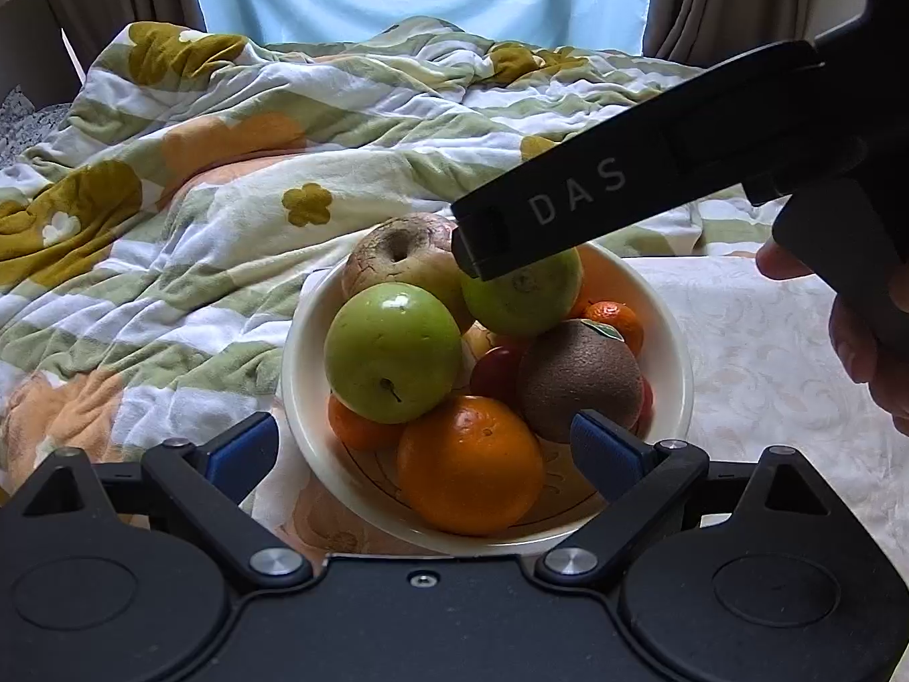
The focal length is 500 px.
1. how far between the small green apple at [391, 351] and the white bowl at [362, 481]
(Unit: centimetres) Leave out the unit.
6.0
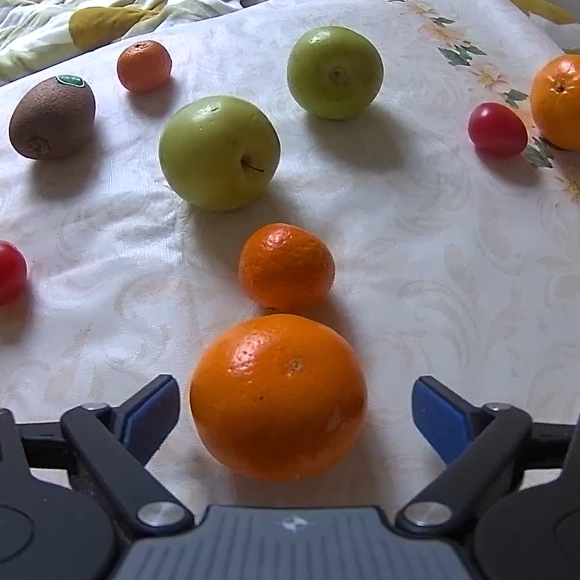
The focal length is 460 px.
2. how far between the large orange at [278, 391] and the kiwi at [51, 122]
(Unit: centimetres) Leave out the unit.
19.0
